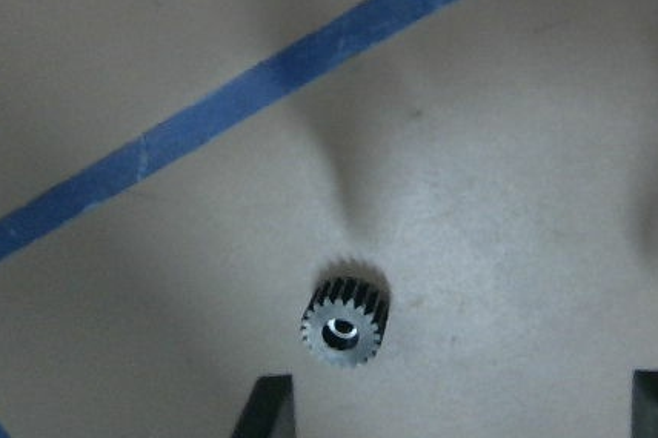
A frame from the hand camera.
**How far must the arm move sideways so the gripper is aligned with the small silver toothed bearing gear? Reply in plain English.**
I'd say 0.028 metres to the left.

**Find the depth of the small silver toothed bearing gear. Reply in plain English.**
Around 0.190 metres.

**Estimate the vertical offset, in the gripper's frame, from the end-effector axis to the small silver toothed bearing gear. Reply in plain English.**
That's 0.007 metres up, gripper frame.

